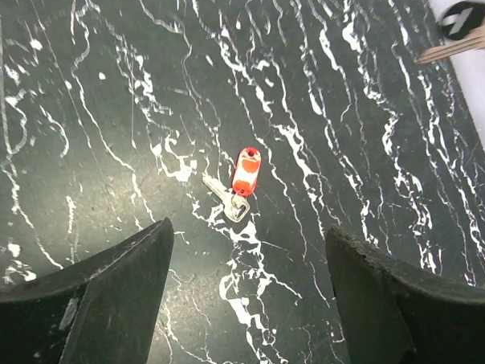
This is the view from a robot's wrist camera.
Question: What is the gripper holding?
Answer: Nothing, it's empty.

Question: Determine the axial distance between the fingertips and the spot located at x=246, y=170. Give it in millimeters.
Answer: approximately 126 millimetres

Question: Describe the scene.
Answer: A dark surface with white marble-like veins fills most of the view, with lacy white decoration towards the left and right sides. A small red item and a small metallic item lie close together near the middle. Two dark gripper fingers reach in from the bottom, and part of another object shows at the top right.

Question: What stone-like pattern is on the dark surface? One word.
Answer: Marble

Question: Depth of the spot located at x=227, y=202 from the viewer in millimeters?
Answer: approximately 293 millimetres

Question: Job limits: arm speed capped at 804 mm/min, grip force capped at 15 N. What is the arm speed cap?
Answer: The arm speed is capped at 804 mm/min.

